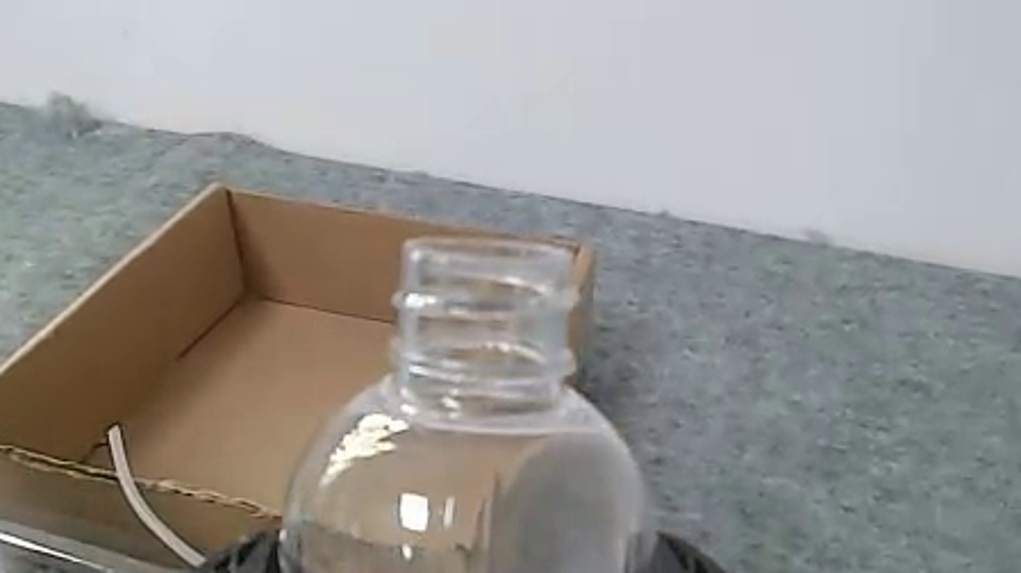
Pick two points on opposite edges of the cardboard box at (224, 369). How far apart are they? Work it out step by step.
Physical size ≈ 16.9 cm
Edges: (44, 527), (396, 219)
Size in the image = √((396 - 44)² + (527 - 219)²) = 468 px
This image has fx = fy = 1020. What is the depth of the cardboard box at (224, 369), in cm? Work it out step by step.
Depth = focal length · physical size / size in the image = 1020 · 16.9 / 468 = 36.8 cm
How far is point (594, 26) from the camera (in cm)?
45.1
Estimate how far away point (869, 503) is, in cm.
33.5
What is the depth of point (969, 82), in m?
0.41
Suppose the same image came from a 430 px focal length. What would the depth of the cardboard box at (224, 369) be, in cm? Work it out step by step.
Depth = focal length · physical size / size in the image = 430 · 16.9 / 468 = 15.5 cm
